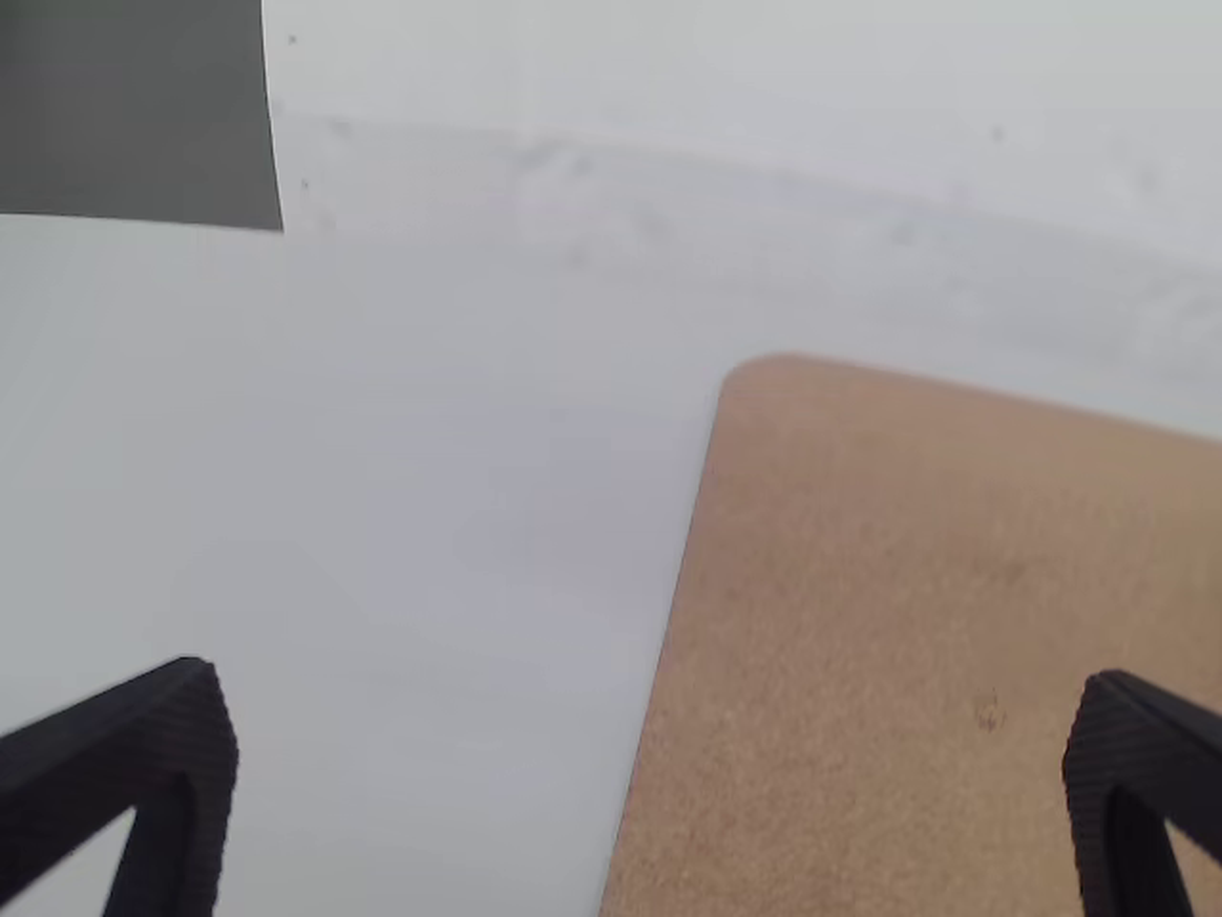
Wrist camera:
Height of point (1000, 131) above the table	85 mm
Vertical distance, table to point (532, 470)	0 mm
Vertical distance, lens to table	310 mm
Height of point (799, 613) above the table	0 mm
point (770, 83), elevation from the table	82 mm
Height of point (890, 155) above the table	51 mm
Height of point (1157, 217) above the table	58 mm
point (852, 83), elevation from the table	93 mm
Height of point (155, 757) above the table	235 mm
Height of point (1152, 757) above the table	241 mm
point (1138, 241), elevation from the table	38 mm
